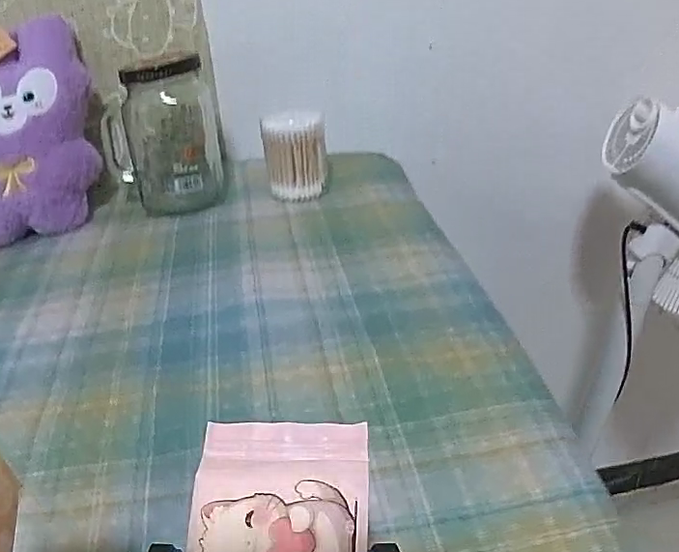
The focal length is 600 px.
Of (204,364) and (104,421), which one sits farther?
(204,364)

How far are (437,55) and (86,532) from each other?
56.5cm

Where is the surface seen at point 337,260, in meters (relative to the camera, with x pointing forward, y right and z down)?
(0.427, -0.001, -0.011)

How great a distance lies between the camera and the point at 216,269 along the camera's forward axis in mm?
427

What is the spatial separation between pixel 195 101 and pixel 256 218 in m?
0.117

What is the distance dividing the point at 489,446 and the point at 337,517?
16.8 centimetres

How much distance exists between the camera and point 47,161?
494mm

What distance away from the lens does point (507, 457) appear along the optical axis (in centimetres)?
25.8

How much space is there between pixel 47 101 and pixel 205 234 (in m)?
0.204

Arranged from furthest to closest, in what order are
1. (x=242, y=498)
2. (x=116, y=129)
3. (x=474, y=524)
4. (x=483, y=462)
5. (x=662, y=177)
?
(x=116, y=129)
(x=662, y=177)
(x=483, y=462)
(x=474, y=524)
(x=242, y=498)

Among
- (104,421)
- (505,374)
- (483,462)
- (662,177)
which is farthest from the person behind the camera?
(662,177)

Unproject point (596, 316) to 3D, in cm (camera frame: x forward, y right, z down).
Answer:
(81.3, 37.4, 4.3)

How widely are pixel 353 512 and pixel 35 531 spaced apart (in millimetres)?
190

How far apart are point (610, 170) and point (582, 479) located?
403 mm

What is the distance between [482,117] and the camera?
65.2 centimetres

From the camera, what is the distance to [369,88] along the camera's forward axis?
61.9 cm

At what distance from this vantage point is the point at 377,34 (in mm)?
592

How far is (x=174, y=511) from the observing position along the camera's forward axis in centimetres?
23.6

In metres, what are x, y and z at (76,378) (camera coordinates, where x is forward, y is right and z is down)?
(0.324, -0.155, 0.056)

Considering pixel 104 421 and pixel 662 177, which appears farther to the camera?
pixel 662 177

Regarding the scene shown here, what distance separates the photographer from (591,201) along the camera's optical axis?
724mm

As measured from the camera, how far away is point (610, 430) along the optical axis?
977 mm

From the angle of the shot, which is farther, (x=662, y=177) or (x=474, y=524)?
(x=662, y=177)
